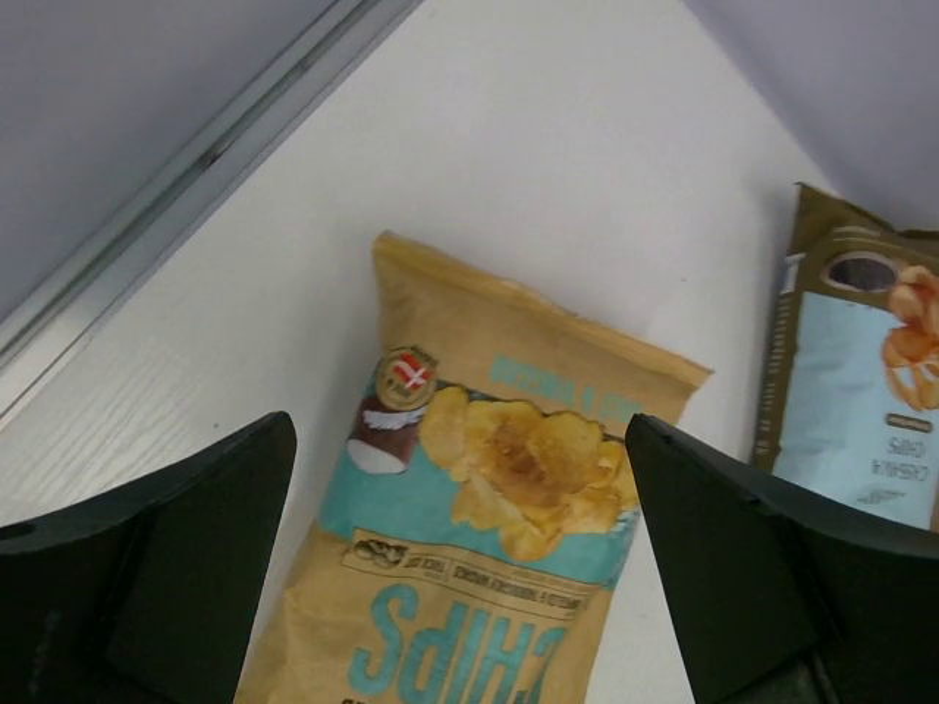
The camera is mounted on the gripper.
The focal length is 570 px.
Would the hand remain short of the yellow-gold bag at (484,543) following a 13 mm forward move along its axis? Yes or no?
yes
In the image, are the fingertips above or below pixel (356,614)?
above
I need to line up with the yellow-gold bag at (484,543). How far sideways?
right: 8 mm
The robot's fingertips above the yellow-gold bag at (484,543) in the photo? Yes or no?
yes
